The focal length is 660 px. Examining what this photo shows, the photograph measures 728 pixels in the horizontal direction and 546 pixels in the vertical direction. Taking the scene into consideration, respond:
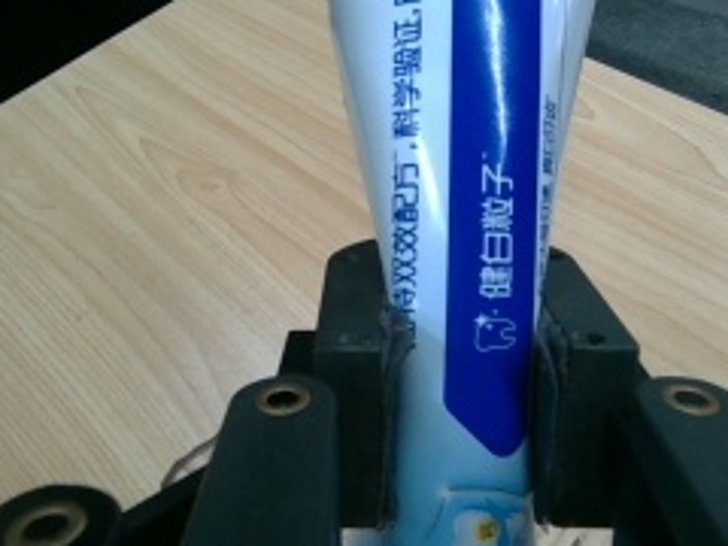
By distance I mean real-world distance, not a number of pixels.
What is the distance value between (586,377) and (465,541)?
2.6 centimetres

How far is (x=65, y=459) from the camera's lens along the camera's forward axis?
0.268m

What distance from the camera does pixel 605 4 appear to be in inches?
53.74

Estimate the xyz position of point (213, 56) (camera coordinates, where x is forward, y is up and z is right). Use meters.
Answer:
(0.413, 0.136, -0.094)

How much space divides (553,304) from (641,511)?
26 mm

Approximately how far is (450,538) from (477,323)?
0.027 m

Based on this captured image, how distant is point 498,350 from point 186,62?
0.384 meters

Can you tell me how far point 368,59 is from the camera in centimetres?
7.7

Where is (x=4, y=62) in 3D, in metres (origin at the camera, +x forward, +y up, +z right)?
(0.722, 0.230, -0.391)

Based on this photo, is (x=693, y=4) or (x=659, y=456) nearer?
(x=659, y=456)

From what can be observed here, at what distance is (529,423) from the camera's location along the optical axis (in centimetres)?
8.3

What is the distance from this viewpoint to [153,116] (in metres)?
0.386

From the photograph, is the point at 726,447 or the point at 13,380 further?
the point at 13,380

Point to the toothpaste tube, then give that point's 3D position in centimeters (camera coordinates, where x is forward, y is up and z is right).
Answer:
[474, 195], at (7.6, 0.9, 1.3)

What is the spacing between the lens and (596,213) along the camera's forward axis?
30.5 centimetres

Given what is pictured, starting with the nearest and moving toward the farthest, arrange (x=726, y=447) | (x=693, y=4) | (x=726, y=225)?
(x=726, y=447)
(x=726, y=225)
(x=693, y=4)

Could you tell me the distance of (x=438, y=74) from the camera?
0.074 meters

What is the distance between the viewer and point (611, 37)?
129.9 centimetres
